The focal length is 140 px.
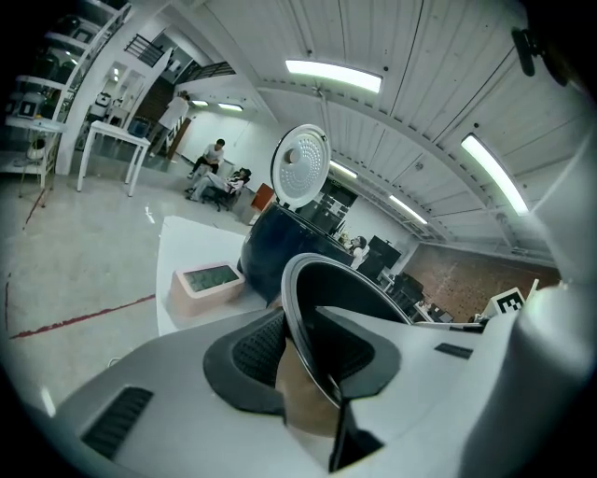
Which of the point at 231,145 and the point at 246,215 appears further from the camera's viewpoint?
the point at 231,145

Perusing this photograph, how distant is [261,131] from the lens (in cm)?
320.5

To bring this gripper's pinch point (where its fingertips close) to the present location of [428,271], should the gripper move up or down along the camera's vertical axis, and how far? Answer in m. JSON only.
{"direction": "down", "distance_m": 0.926}

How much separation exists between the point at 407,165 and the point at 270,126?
11.181 feet

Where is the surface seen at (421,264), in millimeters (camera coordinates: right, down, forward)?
(4010, 861, 3759)

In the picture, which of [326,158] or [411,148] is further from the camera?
[411,148]

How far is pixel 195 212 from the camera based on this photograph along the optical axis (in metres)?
2.021

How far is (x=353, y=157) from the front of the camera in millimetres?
3261

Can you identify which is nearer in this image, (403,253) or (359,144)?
(359,144)

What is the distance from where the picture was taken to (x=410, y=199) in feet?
10.279

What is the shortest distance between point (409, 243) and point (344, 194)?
305.4 centimetres

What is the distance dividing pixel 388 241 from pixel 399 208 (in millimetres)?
1288

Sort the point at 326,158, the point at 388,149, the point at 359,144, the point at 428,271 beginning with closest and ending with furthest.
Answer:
1. the point at 326,158
2. the point at 388,149
3. the point at 359,144
4. the point at 428,271

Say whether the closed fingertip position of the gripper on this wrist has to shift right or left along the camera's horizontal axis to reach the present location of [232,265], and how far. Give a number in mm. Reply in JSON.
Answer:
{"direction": "left", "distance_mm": 159}

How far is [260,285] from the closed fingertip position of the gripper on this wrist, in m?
0.219

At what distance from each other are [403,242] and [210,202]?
6.083 m

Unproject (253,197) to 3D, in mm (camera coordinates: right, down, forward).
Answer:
(-1066, -952, 3099)

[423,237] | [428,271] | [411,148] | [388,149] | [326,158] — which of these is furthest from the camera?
[423,237]

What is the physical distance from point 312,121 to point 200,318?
3.826 meters

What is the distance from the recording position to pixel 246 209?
2999 millimetres

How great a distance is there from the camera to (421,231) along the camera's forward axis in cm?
405.2

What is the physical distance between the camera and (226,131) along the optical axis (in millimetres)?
3370

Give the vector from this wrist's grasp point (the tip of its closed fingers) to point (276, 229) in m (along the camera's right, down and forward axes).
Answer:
(-0.054, -0.072, 0.171)

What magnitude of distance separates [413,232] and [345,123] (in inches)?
168.01

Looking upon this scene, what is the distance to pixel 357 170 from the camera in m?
3.417

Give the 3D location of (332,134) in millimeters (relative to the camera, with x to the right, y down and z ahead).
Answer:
(782, -2454, 2847)

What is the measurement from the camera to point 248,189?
3.055 metres
